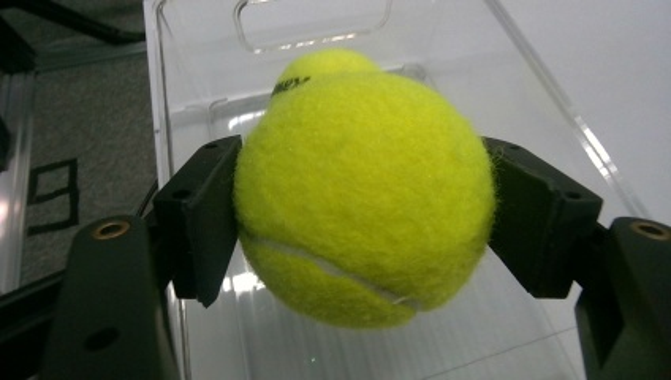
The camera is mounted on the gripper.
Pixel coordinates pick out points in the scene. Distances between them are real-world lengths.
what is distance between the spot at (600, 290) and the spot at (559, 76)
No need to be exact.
Roughly 23 centimetres
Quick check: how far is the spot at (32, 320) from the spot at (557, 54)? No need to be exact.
Roughly 32 centimetres
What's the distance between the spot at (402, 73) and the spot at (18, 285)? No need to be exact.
Roughly 104 centimetres
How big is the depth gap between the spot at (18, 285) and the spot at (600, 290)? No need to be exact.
Roughly 75 centimetres
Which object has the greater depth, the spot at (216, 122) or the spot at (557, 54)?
The spot at (557, 54)
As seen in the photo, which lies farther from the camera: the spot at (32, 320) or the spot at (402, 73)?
The spot at (402, 73)
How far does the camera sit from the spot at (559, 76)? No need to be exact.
Roughly 25 centimetres
